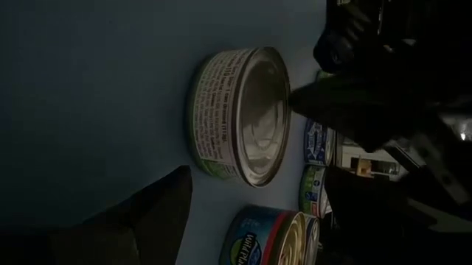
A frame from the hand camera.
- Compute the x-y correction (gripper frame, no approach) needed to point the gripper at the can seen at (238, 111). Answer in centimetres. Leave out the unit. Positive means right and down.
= -1.0, -2.6
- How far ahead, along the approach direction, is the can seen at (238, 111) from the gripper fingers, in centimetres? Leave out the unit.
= 1.6
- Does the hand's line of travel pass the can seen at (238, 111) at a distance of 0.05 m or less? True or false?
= true
